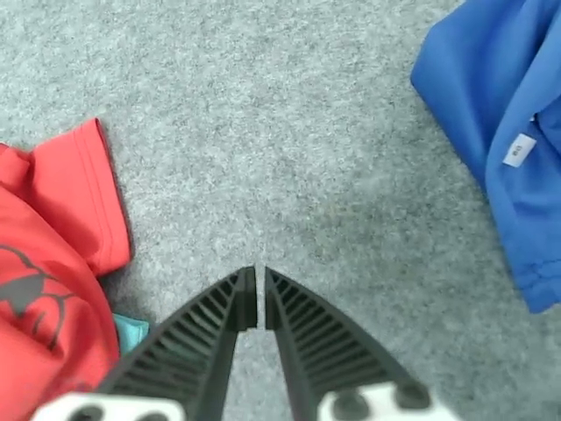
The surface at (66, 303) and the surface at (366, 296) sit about 0.130 m from each other.
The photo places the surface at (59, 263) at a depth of 0.188 m.
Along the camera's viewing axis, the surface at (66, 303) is 0.166 m out.
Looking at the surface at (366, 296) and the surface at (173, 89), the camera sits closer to the surface at (366, 296).
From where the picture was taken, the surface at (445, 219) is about 0.186 m away.
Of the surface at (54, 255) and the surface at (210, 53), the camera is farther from the surface at (210, 53).
